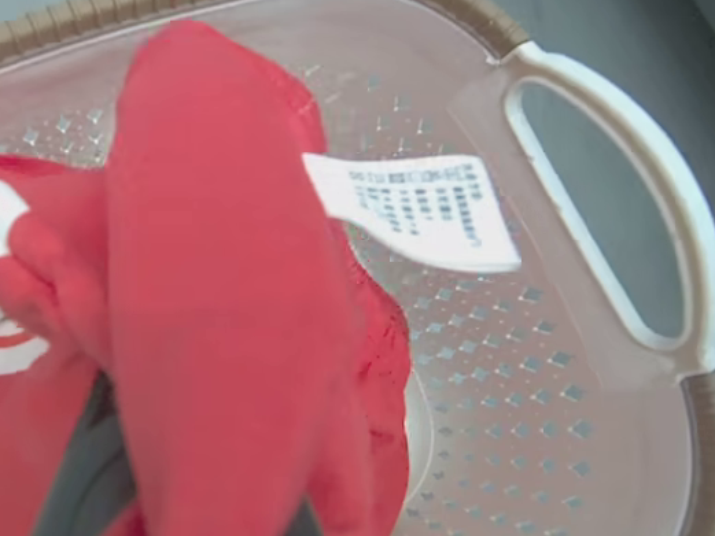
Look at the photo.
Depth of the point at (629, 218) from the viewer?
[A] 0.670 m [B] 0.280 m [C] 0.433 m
C
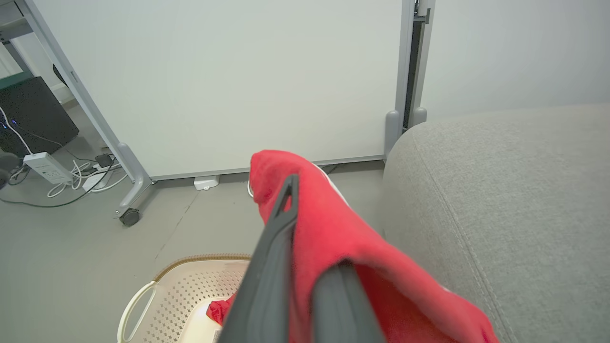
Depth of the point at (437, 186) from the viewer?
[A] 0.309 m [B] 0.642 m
A
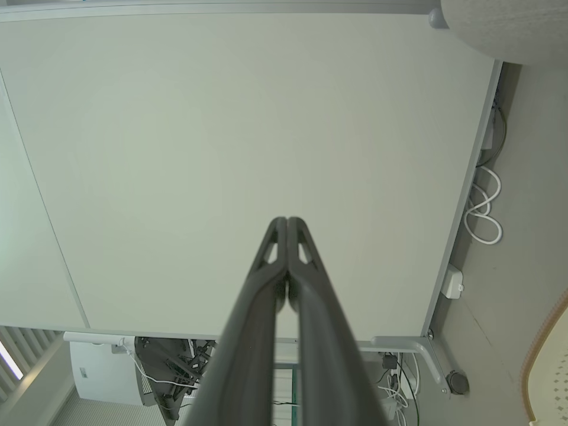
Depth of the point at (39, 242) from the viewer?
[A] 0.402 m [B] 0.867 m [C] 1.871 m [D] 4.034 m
B
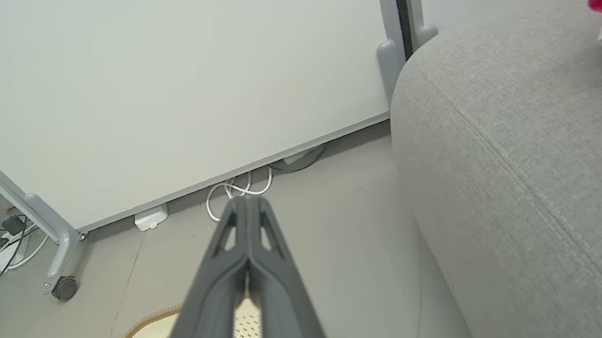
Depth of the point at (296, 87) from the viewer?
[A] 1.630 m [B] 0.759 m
B
